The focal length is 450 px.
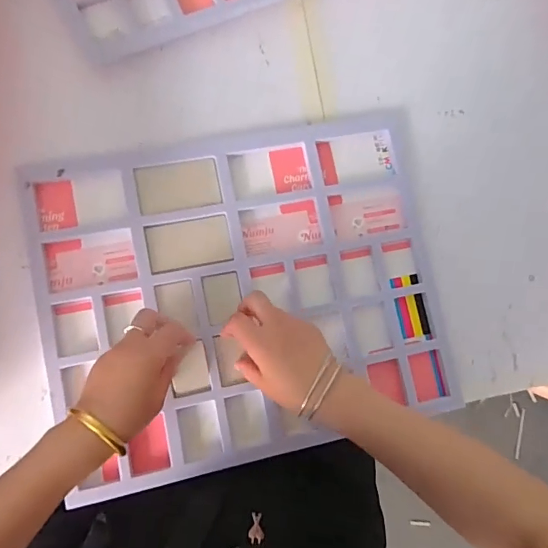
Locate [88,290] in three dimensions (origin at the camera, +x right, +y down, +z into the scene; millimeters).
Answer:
(-195, 18, 471)

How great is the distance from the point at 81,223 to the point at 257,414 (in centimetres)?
27.8

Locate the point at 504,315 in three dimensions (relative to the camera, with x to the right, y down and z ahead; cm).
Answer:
(27.7, 5.0, 53.5)

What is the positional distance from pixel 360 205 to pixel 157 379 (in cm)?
29.9

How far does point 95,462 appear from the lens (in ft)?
1.183

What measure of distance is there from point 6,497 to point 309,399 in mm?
241

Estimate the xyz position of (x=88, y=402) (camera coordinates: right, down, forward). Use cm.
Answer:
(-15.6, 10.8, 37.5)

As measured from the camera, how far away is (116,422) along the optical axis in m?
0.373

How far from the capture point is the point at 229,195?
497 millimetres

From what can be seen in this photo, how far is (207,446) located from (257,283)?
17.8cm

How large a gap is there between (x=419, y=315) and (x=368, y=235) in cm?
11.0

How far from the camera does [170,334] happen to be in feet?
1.390

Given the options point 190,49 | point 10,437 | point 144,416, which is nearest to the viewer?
point 144,416

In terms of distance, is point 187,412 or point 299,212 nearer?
point 187,412

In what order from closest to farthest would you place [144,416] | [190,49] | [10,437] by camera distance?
[144,416], [10,437], [190,49]

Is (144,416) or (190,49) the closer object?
(144,416)

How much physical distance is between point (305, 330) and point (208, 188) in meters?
0.195

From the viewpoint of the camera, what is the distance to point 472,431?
1275 mm

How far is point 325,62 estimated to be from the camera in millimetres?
544

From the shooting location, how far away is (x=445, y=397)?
50.3cm

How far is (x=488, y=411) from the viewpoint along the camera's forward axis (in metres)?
1.274

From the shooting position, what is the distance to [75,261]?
18.79 inches

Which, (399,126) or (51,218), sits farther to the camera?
(399,126)
